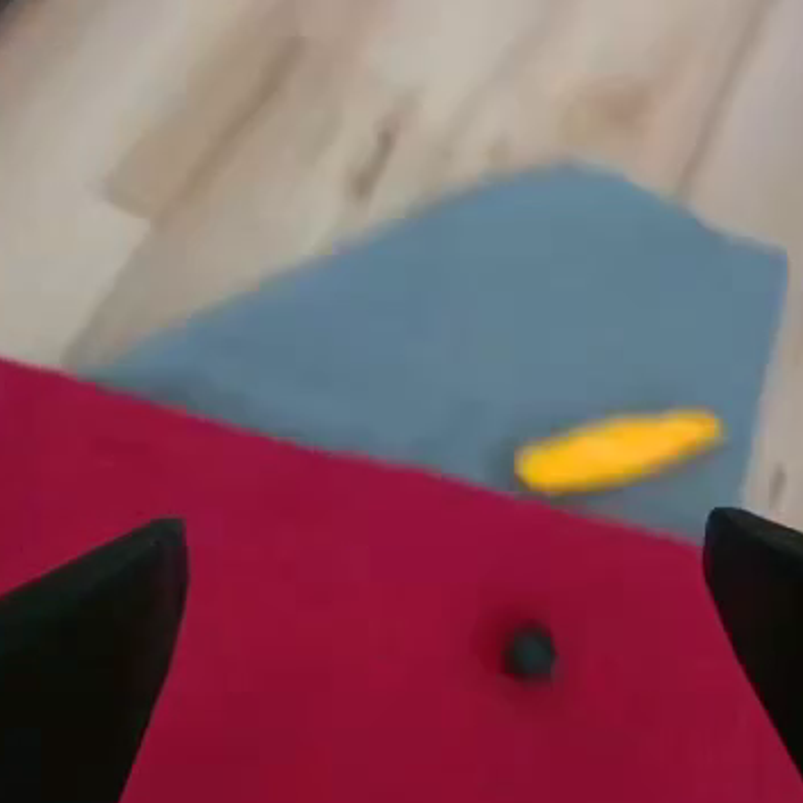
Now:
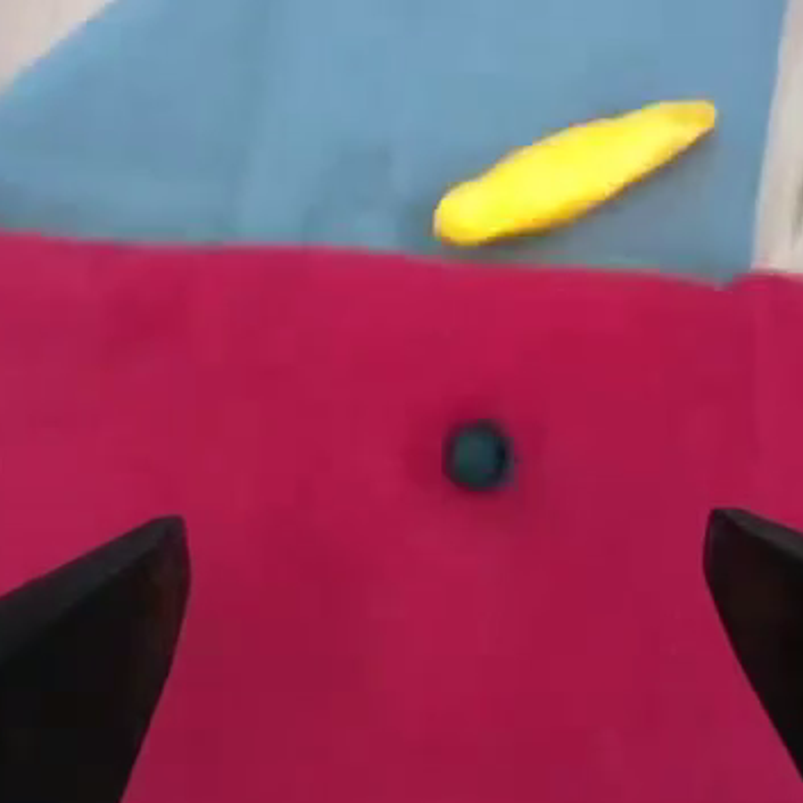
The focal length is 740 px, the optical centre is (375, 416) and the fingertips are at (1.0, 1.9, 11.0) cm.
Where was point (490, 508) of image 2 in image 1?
[534, 695]
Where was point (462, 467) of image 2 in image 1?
[520, 659]
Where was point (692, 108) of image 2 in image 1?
[703, 420]
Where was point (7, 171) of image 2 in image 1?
[199, 366]
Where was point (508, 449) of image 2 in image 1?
[555, 652]
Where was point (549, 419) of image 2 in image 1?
[589, 636]
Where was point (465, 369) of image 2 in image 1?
[526, 583]
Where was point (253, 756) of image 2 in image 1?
out of view
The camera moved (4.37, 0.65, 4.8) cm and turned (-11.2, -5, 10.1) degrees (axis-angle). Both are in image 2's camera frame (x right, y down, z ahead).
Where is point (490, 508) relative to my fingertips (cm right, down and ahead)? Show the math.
Match in image 1: (534, 695)
Lens distortion: small
Without the rotation = (534, 695) rotated by (11.2, 5, -10.1) degrees = (627, 508)
Shift in x = 627 − 490 = 137 px
Pixels from centre = 627 − 375 = 252 px
Depth = (focal length × move right − pixels from centre × move ahead) ÷ shift = (740 × 4.37 − 252 × 4.8) ÷ 137 = (3233.8 − 1209.6) ÷ 137 = 2024.2 ÷ 137 = 14.8 cm
Right of the camera = (x − centre x) × depth ÷ focal length = (490 − 375) × 14.8 ÷ 740 = 2.3 cm
Down from the camera = (y − centre y) × depth ÷ focal length = (508 − 416) × 14.8 ÷ 740 = 1.8 cm
From the fingertips = (right, down, depth) − fingertips = (2.3, 1.8, 14.8) − (1.0, 1.9, 11.0) = (1.3, -0.1, 3.8) cm
Between the fingers? no
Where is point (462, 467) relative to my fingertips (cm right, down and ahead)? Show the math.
Match in image 1: (520, 659)
Lens distortion: small
Without the rotation = (520, 659) rotated by (11.2, 5, -10.1) degrees = (608, 477)
Shift in x = 608 − 462 = 146 px
Pixels from centre = 608 − 375 = 233 px
Depth = (focal length × move right − pixels from centre × move ahead) ÷ shift = (740 × 4.37 − 233 × 4.8) ÷ 146 = (3233.8 − 1118.4) ÷ 146 = 2115.4 ÷ 146 = 14.5 cm
Right of the camera = (x − centre x) × depth ÷ focal length = (462 − 375) × 14.5 ÷ 740 = 1.7 cm
Down from the camera = (y − centre y) × depth ÷ focal length = (467 − 416) × 14.5 ÷ 740 = 1.0 cm
From the fingertips = (right, down, depth) − fingertips = (1.7, 1.0, 14.5) − (1.0, 1.9, 11.0) = (0.7, -0.9, 3.5) cm
Between the fingers? no
